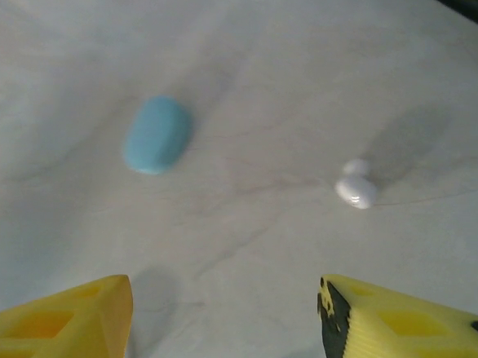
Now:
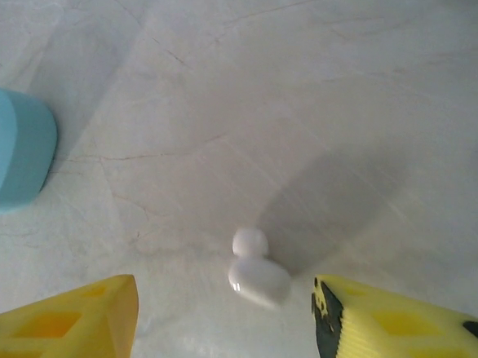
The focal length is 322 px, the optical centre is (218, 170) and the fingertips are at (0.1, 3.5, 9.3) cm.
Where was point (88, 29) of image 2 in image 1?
[211, 66]
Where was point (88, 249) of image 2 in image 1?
[205, 195]
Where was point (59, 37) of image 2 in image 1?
[193, 72]
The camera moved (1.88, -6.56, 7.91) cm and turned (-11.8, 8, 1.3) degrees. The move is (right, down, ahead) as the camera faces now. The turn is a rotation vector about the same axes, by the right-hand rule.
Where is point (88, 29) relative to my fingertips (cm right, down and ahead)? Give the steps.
In image 1: (211, 66)
Lens distortion: small
Corrected for the turn = (211, 66) rotated by (11.8, -8, -1.3) degrees = (159, -15)
Disparity in x = 159 − 88 = 71 px
Pixels from centre = 159 − 218 = -59 px
Depth = (focal length × move right − pixels from centre × move ahead) ÷ disparity = (322 × 1.88 − (-59) × 7.91) ÷ 71 = (605.36 − (-466.69)) ÷ 71 = 1072.05 ÷ 71 = 15.1 cm
Right of the camera = (x − centre x) × depth ÷ focal length = (88 − 218) × 15.1 ÷ 322 = -6.1 cm
Down from the camera = (y − centre y) × depth ÷ focal length = (29 − 170) × 15.1 ÷ 322 = -6.6 cm
Offset = (right, down, depth) − fingertips = (-6.1, -6.6, 15.1) − (0.1, 3.5, 9.3) = (-6.2, -10.1, 5.8) cm
Between the fingers? no
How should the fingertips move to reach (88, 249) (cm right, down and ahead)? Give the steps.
In image 1: (205, 195)
Lens distortion: small
Corrected for the turn = (205, 195) rotated by (11.8, -8, -1.3) degrees = (159, 129)
Disparity in y = 129 − 249 = -120 px
Pixels from centre = 129 − 170 = -41 px
Depth = (focal length × move down − pixels from centre × move ahead) ÷ disparity = (322 × (-6.56) − (-41) × 7.91) ÷ (-120) = (-2112.32 − (-324.31)) ÷ (-120) = -1788.01 ÷ (-120) = 14.9 cm
Right of the camera = (x − centre x) × depth ÷ focal length = (88 − 218) × 14.9 ÷ 322 = -6.0 cm
Down from the camera = (y − centre y) × depth ÷ focal length = (249 − 170) × 14.9 ÷ 322 = 3.7 cm
Offset = (right, down, depth) − fingertips = (-6.0, 3.7, 14.9) − (0.1, 3.5, 9.3) = (-6.1, 0.2, 5.6) cm
Between the fingers? no
